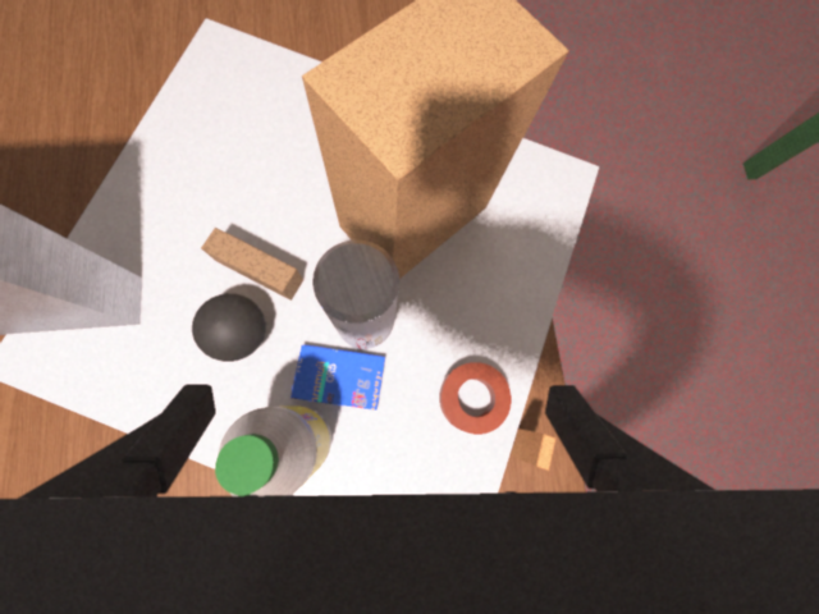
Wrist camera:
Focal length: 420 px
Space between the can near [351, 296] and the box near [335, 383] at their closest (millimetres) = 4
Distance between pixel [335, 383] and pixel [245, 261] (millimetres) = 128
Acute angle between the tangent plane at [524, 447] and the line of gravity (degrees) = 0
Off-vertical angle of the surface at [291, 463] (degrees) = 31
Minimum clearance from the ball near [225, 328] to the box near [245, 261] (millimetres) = 17
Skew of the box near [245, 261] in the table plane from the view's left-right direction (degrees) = 27
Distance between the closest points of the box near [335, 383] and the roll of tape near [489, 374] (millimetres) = 52
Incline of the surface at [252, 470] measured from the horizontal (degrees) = 0
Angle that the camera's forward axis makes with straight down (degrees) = 13
